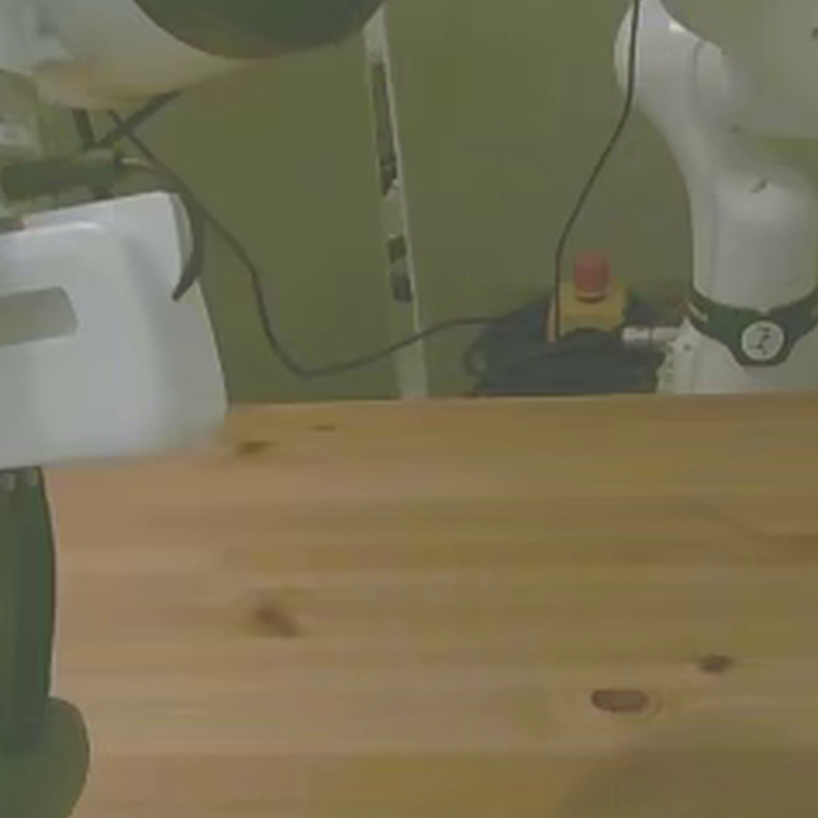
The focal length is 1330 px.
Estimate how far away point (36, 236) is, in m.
0.407
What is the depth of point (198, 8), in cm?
42.3
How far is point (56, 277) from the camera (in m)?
0.410
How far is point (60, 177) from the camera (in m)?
0.417
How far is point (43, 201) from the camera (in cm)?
42.2
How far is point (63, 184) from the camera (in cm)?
41.9
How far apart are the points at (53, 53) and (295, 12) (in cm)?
9.8
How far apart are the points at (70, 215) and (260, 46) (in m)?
0.088
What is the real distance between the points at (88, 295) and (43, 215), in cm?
2.8
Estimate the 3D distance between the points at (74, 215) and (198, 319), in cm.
4.7
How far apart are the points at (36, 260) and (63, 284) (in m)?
0.011
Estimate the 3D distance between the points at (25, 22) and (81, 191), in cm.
8.3
